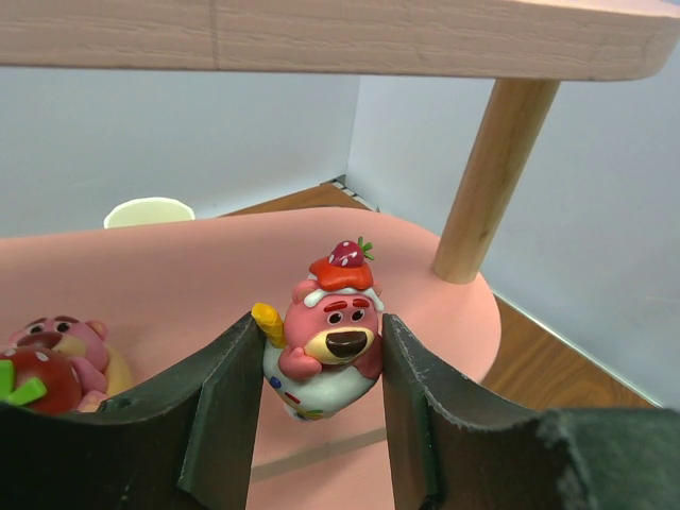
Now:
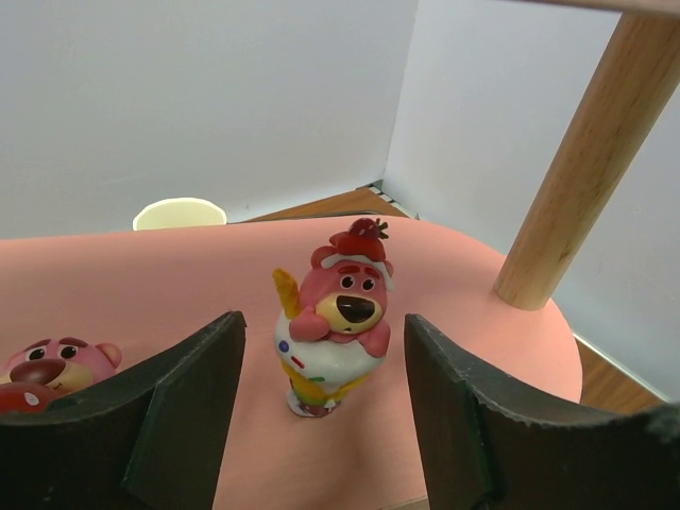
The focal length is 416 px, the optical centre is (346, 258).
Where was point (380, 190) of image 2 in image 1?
[343, 185]
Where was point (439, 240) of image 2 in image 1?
[385, 228]
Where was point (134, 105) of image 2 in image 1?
[99, 110]
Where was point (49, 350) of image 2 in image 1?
[46, 325]
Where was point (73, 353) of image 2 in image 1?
[67, 327]
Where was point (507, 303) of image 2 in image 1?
[442, 279]
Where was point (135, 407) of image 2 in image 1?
on the gripper
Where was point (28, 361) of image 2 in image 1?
[29, 335]
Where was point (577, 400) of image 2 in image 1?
[494, 353]
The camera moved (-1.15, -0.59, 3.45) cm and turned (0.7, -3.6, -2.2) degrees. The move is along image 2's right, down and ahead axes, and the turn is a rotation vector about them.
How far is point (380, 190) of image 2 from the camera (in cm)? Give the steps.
Match in image 1: (343, 185)
Lens distortion: small
With the camera's turn undone = (343, 185) rotated by (-0.7, 3.6, 2.2) degrees = (372, 191)
Parallax in x = 372 - 380 = -8 px, too small to triangulate
Depth by eye: about 79.3 cm
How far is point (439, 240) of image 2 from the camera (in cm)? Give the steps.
Match in image 1: (385, 228)
Lens distortion: small
With the camera's turn undone = (385, 228) rotated by (-0.7, 3.6, 2.2) degrees = (413, 235)
Parallax in x = 413 - 439 = -26 px
Pixels from centre = 413 - 346 = 67 px
Depth = (focal length * move right - pixels from centre * move ahead) / parallax = (416 * (-1.15) - 67 * 3.45) / (-26) = (-478.4 - 231.15) / (-26) = -709.55 / (-26) = 27.3 cm
